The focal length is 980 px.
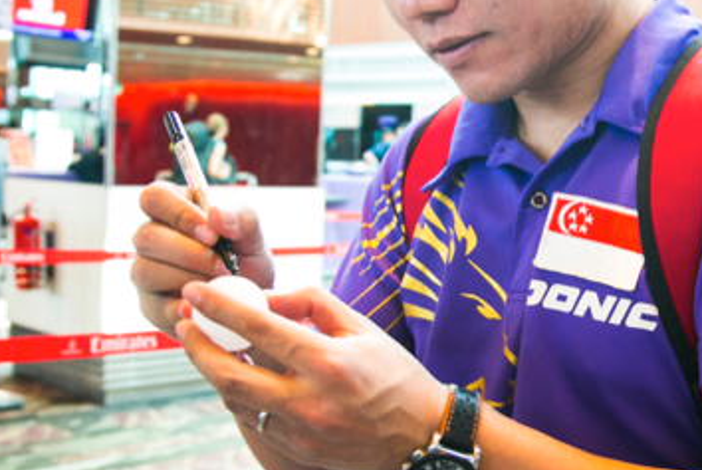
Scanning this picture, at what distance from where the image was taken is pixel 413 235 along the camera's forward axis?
0.95 m

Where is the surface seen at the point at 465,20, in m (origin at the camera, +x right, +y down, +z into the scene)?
(0.09, -0.17, 0.78)

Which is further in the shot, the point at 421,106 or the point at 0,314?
the point at 421,106

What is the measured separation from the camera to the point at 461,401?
62cm

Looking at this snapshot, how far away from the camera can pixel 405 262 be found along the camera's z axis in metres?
0.97

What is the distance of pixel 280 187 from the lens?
6.48m

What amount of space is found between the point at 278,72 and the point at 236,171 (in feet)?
2.30

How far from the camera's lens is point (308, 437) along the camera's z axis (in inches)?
25.1

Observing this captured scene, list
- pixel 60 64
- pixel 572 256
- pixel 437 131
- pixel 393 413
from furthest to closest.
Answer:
1. pixel 60 64
2. pixel 437 131
3. pixel 572 256
4. pixel 393 413

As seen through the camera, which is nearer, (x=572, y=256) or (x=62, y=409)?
(x=572, y=256)

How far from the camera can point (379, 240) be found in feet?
3.29

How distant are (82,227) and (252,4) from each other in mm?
1710

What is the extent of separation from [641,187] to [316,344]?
0.91ft

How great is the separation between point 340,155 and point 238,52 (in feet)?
53.7

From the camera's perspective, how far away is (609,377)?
2.31 ft

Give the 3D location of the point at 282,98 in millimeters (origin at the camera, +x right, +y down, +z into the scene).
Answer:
(-422, -888, 6483)

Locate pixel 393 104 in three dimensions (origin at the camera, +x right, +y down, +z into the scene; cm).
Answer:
(92, -273, 2049)

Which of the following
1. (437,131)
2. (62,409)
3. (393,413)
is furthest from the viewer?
(62,409)

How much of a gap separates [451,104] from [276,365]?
40cm

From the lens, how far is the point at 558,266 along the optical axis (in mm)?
735

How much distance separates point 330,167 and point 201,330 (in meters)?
17.2

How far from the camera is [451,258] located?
2.81ft

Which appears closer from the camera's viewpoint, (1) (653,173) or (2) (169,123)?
(1) (653,173)
